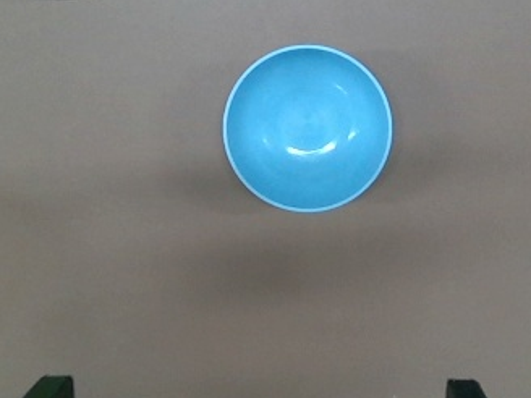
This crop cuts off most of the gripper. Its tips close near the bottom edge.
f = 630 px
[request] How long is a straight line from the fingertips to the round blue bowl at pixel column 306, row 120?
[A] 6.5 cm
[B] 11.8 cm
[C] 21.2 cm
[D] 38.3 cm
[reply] [D]
